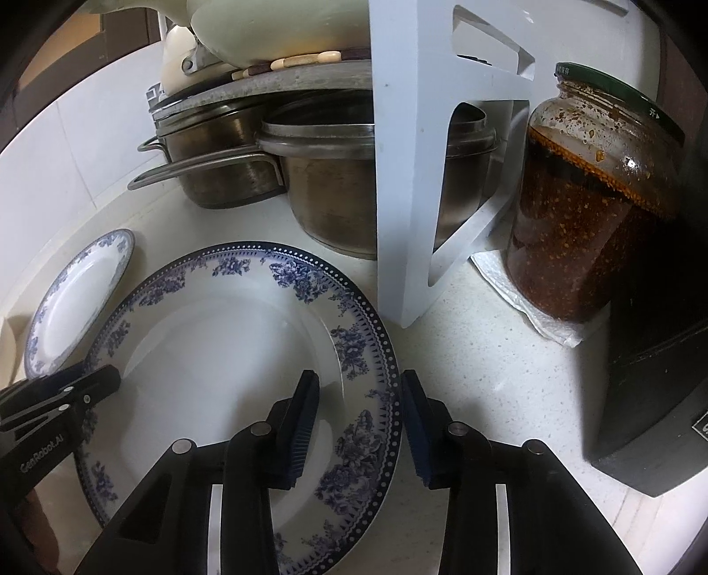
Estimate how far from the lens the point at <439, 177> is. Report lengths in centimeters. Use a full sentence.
Seen from the camera, the point at <439, 177> lies at a depth of 7.7 cm.
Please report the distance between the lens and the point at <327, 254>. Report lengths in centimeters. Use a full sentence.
The camera is separated from the point at <327, 254> by 18.9 cm.
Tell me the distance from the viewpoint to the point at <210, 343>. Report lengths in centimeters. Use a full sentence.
The range from the camera to the point at <210, 343> is 14.3 cm.
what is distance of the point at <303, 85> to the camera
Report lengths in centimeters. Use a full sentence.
Looking through the camera, the point at <303, 85> is about 6.9 cm away.
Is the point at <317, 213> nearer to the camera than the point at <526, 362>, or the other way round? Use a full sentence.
Of the point at <526, 362> and the point at <317, 213>, the one in front from the camera's view is the point at <526, 362>.
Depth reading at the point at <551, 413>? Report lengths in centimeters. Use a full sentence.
Looking through the camera, the point at <551, 413> is about 10.8 cm away.
